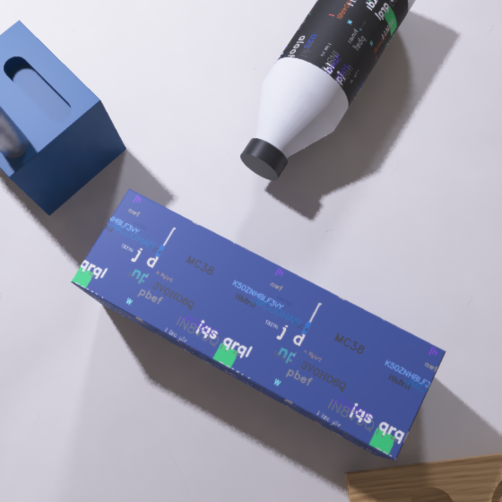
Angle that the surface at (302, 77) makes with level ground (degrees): 2
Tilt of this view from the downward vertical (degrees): 16
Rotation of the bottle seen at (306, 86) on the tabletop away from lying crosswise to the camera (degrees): 59
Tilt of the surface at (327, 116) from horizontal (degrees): 62
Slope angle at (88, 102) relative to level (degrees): 1
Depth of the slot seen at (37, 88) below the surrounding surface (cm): 0.9
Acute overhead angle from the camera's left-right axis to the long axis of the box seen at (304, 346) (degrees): 28
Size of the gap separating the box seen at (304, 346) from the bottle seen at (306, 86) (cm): 6.2
